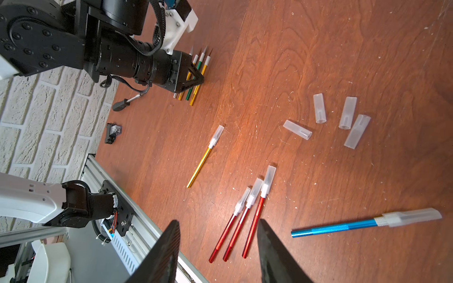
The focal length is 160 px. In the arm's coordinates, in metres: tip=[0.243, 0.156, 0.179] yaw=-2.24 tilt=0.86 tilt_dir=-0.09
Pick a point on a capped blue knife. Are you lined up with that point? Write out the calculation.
Capped blue knife: at (342, 226)
Going straight down, the gripper lands at: (219, 229)
Gap right in the image ≈ 0.070 m
Gap up in the image ≈ -0.025 m
Image right, in the arm's axes = (cos(yaw), sin(yaw)) = (cos(-2.24), sin(-2.24)) = (-0.620, -0.784)
Image up, in the arm's axes = (-sin(yaw), cos(yaw)) = (0.784, -0.620)
Move = gap right × image right + gap up × image up = 0.070 × (-0.620, -0.784) + (-0.025) × (0.784, -0.620) = (-0.063, -0.039) m
Target = tip + move = (0.243, 0.156) + (-0.063, -0.039) = (0.180, 0.117) m
Distance to move = √((-0.063)² + (-0.039)²) = 0.074 m
Lined up (within 0.02 m)? 0.074 ≥ 0.02, so no
